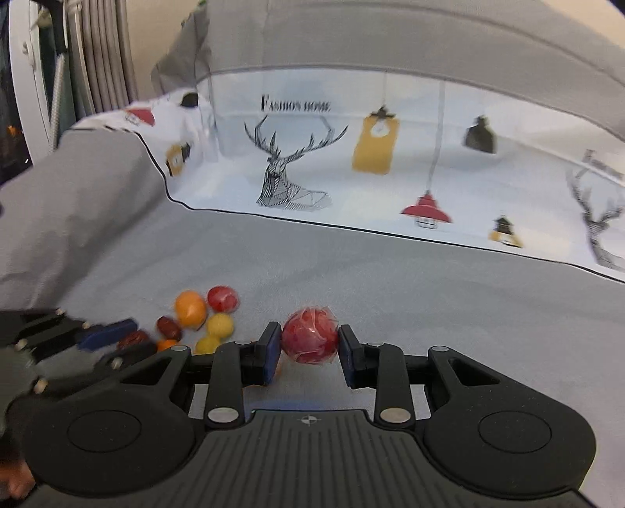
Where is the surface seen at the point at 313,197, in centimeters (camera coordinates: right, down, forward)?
(0.4, -10.7, 47.2)

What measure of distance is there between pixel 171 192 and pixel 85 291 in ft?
0.774

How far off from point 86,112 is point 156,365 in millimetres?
902

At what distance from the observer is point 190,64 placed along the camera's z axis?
551 mm

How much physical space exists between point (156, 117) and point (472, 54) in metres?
0.563

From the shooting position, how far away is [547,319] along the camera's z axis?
0.267 meters

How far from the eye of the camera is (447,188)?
425mm

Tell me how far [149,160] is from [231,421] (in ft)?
1.558

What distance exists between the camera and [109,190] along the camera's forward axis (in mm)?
340

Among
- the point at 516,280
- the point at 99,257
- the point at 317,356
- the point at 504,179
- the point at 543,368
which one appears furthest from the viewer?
the point at 504,179

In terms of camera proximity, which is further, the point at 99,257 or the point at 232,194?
the point at 232,194

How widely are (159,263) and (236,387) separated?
0.351 meters

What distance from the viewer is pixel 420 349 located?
264mm

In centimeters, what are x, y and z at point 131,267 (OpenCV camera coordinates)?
(-25.5, 0.7, 35.8)

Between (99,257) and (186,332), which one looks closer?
(186,332)

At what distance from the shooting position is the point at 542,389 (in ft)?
0.680

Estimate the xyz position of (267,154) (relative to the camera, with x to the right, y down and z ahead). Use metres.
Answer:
(-0.082, -0.202, 0.512)

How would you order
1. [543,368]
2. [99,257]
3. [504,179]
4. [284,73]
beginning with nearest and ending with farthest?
[543,368]
[99,257]
[504,179]
[284,73]

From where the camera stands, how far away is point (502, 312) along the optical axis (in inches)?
11.20

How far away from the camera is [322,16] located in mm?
371

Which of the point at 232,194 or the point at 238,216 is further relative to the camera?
the point at 232,194

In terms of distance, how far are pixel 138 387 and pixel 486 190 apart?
0.502 m

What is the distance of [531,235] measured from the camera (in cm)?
38.1
